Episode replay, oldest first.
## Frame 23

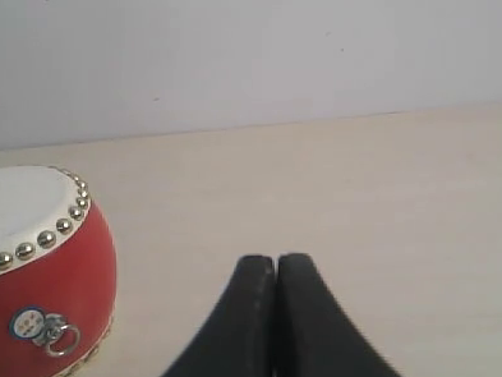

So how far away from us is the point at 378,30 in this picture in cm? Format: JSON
{"result_cm": 65.2}
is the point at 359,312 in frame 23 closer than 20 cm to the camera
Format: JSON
{"result": false}
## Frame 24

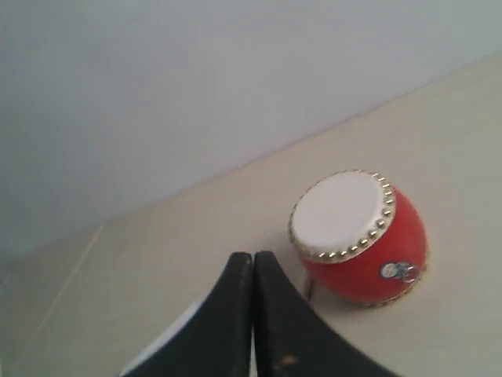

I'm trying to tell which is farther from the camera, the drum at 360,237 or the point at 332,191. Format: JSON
{"result": "point at 332,191"}
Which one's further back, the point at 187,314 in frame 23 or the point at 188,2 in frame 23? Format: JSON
{"result": "point at 188,2 in frame 23"}
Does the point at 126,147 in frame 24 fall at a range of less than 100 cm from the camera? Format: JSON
{"result": true}
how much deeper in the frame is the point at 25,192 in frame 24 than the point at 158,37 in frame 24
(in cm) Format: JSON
{"result_cm": 40.2}
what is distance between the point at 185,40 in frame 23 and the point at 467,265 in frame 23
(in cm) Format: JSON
{"result_cm": 36.7}
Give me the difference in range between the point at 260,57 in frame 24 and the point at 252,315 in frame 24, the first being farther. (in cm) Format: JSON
{"result_cm": 54.5}
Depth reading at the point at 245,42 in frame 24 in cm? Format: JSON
{"result_cm": 62.9}
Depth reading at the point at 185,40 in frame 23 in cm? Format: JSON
{"result_cm": 65.8}
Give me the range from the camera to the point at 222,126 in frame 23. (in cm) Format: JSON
{"result_cm": 71.2}
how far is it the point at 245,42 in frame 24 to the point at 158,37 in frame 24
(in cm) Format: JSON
{"result_cm": 14.9}
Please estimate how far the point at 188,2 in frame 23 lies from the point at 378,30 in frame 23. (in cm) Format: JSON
{"result_cm": 20.2}
